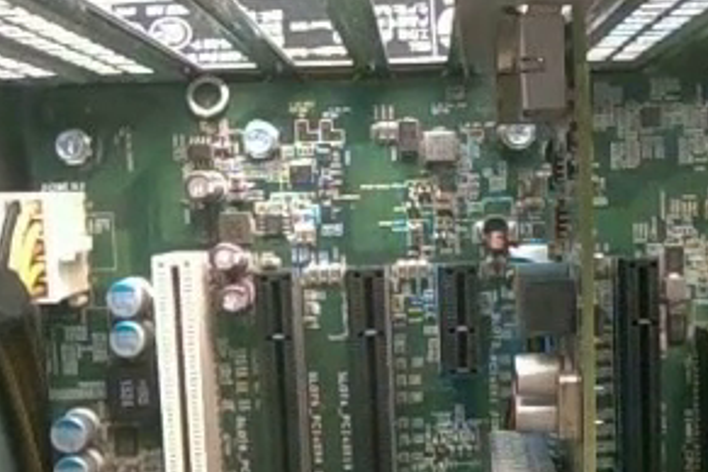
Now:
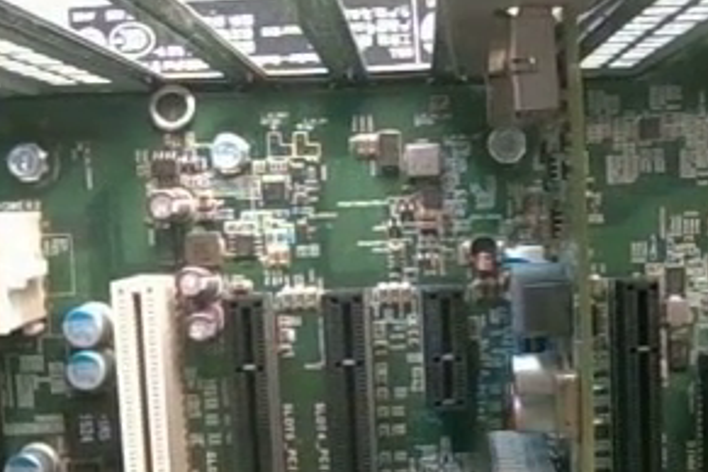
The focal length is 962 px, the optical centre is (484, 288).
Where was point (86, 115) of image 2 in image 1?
[127, 103]
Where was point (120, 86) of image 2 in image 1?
[160, 76]
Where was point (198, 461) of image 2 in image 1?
[229, 425]
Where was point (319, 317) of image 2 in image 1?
[343, 291]
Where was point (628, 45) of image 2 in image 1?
[629, 38]
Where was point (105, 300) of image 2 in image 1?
[145, 274]
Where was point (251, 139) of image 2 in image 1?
[281, 126]
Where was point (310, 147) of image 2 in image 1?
[334, 133]
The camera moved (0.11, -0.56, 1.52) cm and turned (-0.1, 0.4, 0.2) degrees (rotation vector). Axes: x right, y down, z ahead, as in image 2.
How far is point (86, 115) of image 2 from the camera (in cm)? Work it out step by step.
Same point in image 1: (127, 103)
Lens distortion: small
Corrected for the turn = (127, 103) rotated by (0.1, -0.4, -0.2) degrees = (119, 102)
Shift in x = 119 - 86 = 33 px
Pixels from centre = 119 - 484 = -365 px
Depth = (focal length × move right - pixels from centre × move ahead) / shift = (962 × 0.11 - (-365) × 1.52) / 33 = (105.82 - (-554.8)) / 33 = 660.62 / 33 = 20.0 cm
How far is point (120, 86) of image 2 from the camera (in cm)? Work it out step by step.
Same point in image 1: (160, 76)
Lens distortion: small
Corrected for the turn = (160, 76) rotated by (0.1, -0.4, -0.2) degrees = (152, 75)
Shift in x = 152 - 120 = 32 px
Pixels from centre = 152 - 484 = -332 px
Depth = (focal length × move right - pixels from centre × move ahead) / shift = (962 × 0.11 - (-332) × 1.52) / 32 = (105.82 - (-504.64)) / 32 = 610.46 / 32 = 19.1 cm
